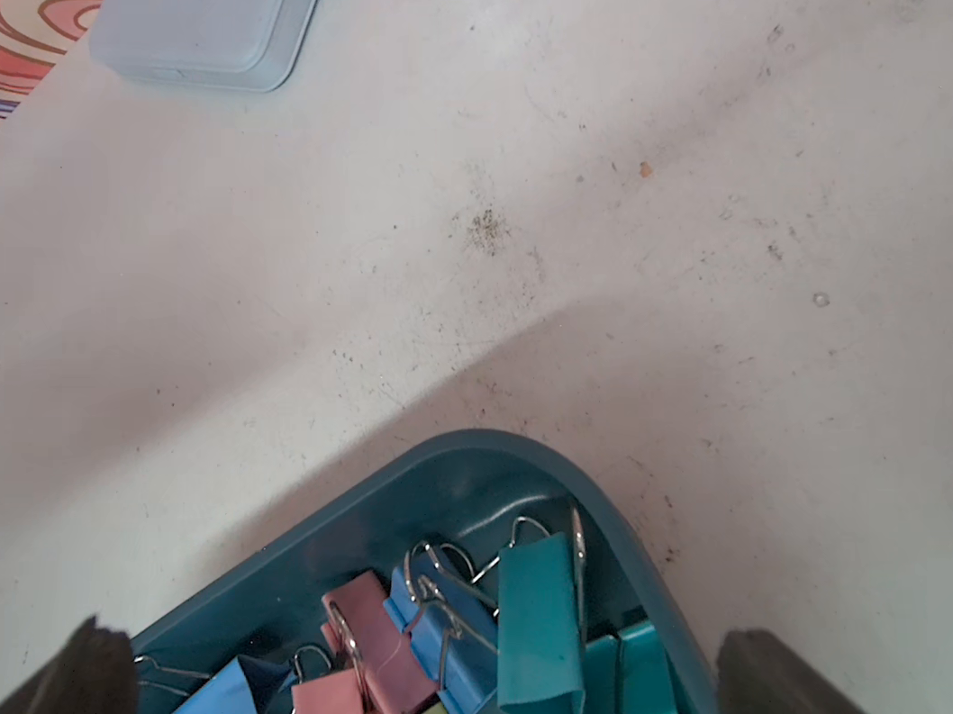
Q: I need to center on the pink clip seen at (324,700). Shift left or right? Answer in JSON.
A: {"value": "left"}
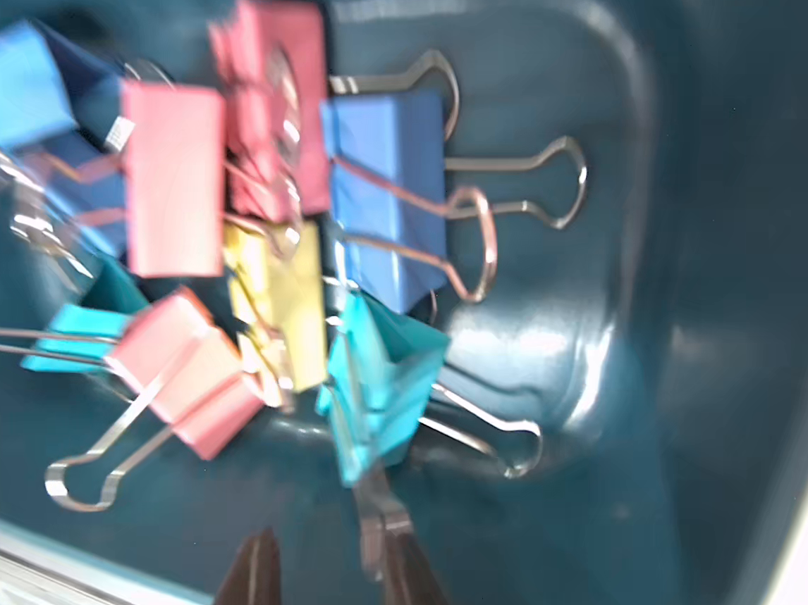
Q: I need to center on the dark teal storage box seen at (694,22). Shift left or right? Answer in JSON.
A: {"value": "right"}
